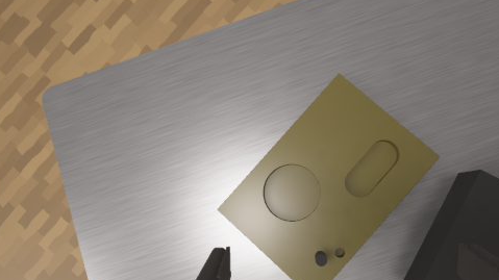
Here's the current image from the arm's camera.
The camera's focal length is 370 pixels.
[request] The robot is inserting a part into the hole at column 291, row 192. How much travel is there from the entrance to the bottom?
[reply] 0.012 metres.
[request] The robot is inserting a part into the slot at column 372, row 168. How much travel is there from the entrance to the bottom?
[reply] 0.011 metres.
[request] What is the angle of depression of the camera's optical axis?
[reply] 78 deg.
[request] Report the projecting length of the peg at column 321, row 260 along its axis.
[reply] 0.021 metres.
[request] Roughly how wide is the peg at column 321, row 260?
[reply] 0.010 metres.
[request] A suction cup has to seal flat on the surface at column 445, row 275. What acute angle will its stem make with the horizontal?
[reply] 90 deg.
